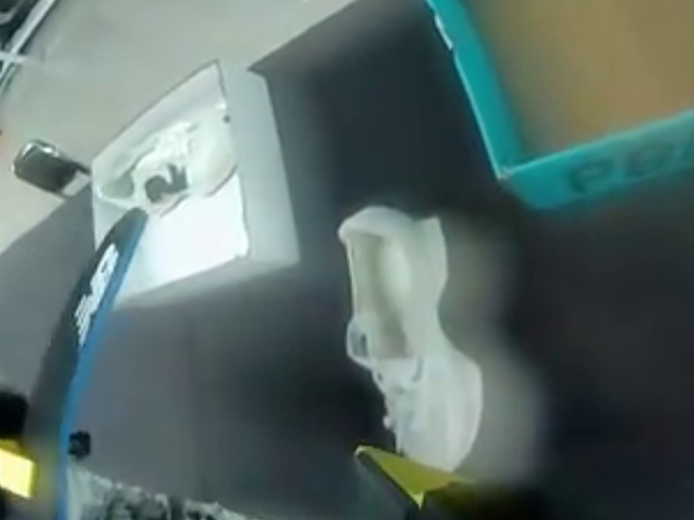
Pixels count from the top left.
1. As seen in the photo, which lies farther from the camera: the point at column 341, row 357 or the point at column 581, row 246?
the point at column 341, row 357
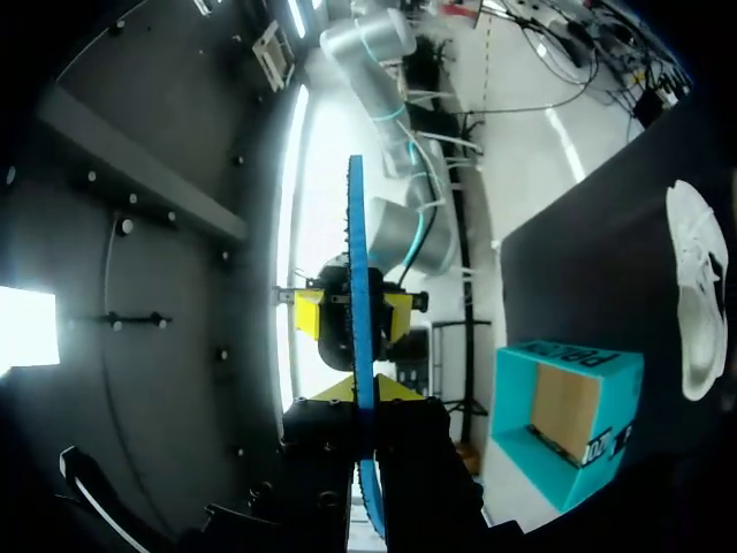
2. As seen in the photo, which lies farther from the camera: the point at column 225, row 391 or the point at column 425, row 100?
the point at column 425, row 100
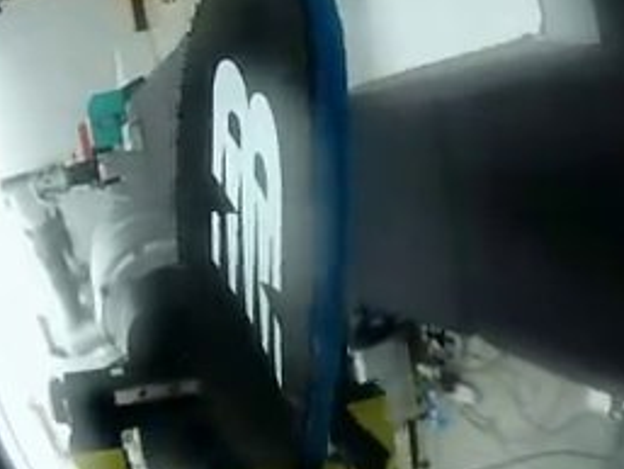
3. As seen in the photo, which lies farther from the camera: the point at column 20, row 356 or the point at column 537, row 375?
the point at column 20, row 356
